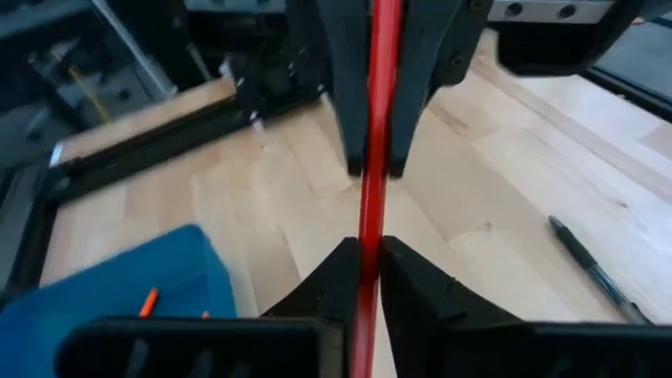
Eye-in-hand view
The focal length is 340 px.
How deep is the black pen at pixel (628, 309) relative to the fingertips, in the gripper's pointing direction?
Estimated 0.111 meters.
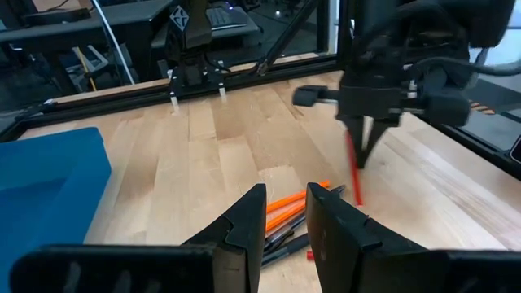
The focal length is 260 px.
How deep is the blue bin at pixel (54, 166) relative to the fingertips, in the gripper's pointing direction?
Estimated 0.251 meters.
